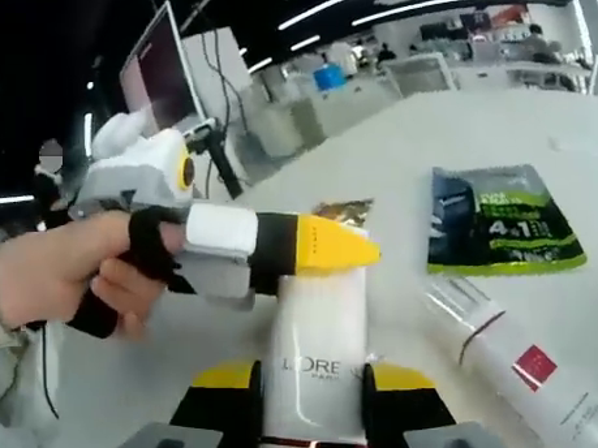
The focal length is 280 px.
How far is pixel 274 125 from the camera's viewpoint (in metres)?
3.399

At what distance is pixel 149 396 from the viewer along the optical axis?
14.9 centimetres

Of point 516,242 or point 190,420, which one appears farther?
point 516,242

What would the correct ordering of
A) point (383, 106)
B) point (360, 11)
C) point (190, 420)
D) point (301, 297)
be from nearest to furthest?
point (190, 420)
point (301, 297)
point (383, 106)
point (360, 11)

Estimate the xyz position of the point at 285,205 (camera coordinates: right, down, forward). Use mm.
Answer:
(-16, -24, 346)

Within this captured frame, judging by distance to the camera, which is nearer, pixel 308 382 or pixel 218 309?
pixel 308 382

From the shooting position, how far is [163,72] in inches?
16.18

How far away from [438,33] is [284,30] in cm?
287.6

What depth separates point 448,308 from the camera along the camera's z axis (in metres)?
0.111

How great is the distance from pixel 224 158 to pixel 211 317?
0.473 m

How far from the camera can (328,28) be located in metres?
4.322

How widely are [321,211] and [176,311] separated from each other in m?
0.178

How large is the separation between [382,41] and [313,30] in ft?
4.473

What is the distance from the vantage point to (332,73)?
2.614 m

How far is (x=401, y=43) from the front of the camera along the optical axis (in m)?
4.237

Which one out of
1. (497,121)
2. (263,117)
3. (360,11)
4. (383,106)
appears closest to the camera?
(497,121)

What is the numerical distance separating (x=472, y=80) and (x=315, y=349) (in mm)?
2293

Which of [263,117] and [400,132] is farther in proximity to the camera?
[263,117]

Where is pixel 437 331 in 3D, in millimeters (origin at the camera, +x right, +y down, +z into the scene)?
(73, 56, 125)

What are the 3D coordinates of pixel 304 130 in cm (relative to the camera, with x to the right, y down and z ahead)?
(6.0, -124.6, 354.0)

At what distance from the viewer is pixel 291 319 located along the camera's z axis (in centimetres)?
11.3

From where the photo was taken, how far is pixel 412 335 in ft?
0.426

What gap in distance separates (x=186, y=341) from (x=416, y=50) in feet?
18.819
